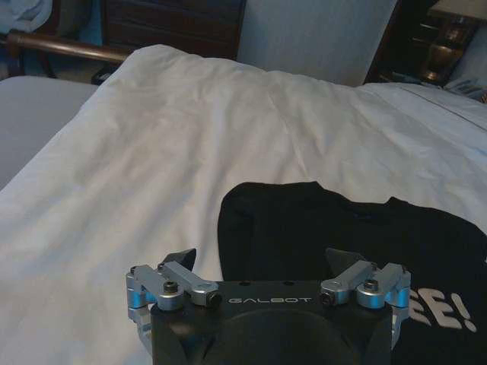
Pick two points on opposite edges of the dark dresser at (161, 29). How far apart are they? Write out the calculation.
Actual size ≈ 114.5 cm
Opposite edges: (102, 29), (240, 29)
Apparent size = 240 - 102 = 138 px
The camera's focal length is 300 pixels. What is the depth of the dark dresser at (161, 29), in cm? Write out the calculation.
Depth = focal length × actual size / apparent size = 300 × 114.5 / 138 = 248.9 cm
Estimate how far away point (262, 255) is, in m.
0.359
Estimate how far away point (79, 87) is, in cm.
118.1
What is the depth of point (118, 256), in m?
0.346
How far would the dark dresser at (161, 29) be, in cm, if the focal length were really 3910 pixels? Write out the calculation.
Depth = focal length × actual size / apparent size = 3910 × 114.5 / 138 = 3244.2 cm
